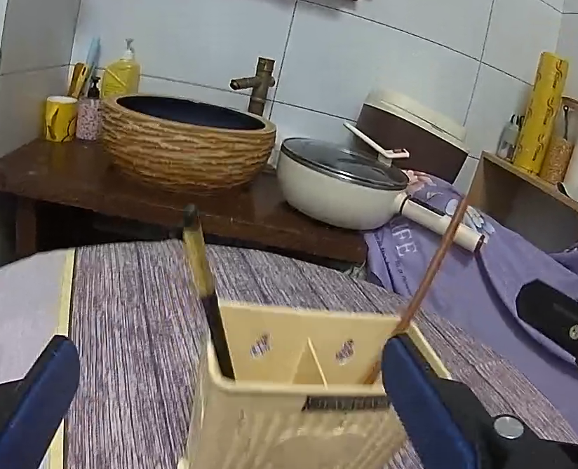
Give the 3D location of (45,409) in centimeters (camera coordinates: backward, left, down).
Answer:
(-8.4, 5.5, 4.2)

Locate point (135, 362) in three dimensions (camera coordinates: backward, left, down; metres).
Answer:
(-0.386, 0.145, 0.125)

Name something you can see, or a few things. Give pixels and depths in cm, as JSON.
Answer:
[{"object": "cream utensil caddy", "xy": [285, 440], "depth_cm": 21.9}, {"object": "bench", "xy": [144, 328], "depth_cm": 43.6}]

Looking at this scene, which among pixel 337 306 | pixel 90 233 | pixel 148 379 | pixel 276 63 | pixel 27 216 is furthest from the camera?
pixel 276 63

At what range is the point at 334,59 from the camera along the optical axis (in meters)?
1.133

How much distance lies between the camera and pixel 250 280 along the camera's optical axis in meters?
0.593

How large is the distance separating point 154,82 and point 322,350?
3.370 ft

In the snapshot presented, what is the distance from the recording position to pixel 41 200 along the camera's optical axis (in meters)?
0.761

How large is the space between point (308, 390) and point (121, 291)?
340 millimetres

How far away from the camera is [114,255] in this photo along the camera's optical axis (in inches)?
20.92

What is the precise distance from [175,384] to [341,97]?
99.4cm

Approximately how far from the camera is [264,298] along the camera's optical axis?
1.839 ft

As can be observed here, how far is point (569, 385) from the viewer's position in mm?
628

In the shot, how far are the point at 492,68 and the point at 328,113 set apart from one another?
1.854 ft

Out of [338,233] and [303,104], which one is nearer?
[338,233]

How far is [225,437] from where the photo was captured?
21.0 cm

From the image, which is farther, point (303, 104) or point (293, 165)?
point (303, 104)

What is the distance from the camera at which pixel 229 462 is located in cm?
22.2
